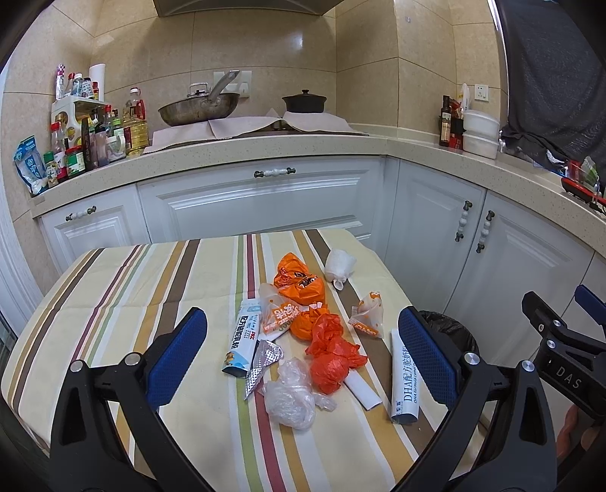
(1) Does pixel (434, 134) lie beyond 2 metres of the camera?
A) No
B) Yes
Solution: A) No
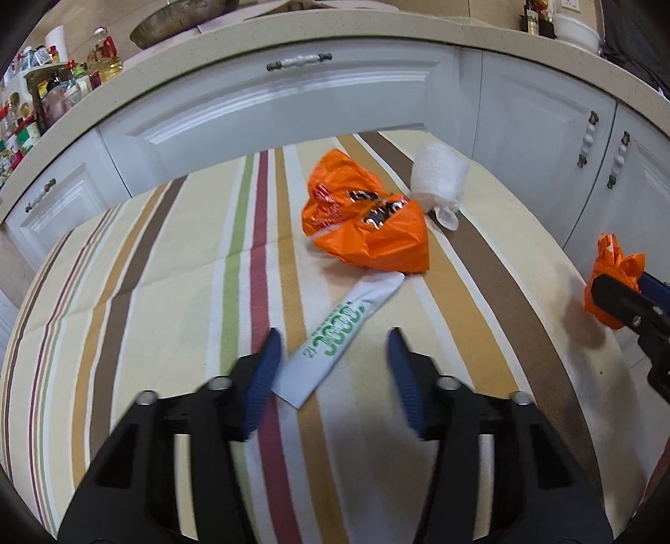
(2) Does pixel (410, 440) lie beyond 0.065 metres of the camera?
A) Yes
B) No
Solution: A) Yes
